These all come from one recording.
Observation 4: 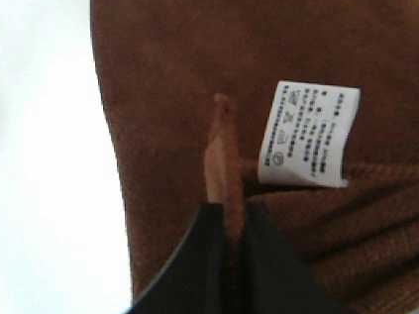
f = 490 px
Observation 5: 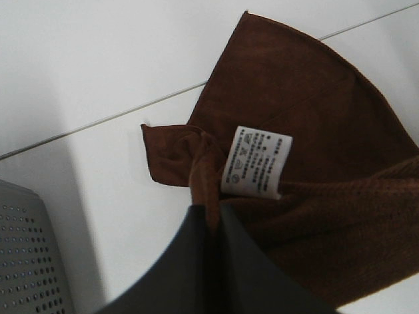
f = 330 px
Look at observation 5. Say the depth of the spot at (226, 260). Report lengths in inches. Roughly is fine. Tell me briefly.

I'd estimate 3 inches.

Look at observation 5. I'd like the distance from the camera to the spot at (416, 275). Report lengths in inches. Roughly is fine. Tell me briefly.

Maybe 14 inches.

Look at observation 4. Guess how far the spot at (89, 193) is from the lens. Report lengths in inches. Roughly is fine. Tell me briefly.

Its depth is about 14 inches.

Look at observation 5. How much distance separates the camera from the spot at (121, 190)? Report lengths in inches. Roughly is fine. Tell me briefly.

It's roughly 15 inches from the lens.

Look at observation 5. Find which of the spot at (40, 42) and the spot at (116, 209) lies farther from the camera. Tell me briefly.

The spot at (40, 42) is the farther one.

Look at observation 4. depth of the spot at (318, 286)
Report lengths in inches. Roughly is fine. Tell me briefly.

Maybe 3 inches.

